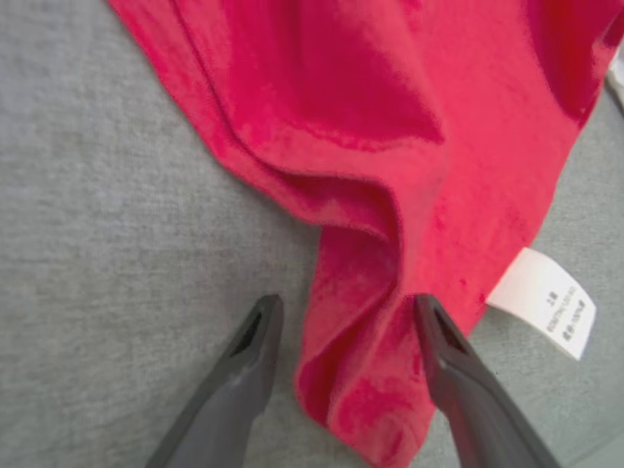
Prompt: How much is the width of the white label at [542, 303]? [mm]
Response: 32 millimetres.

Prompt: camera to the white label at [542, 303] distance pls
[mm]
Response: 108 millimetres.

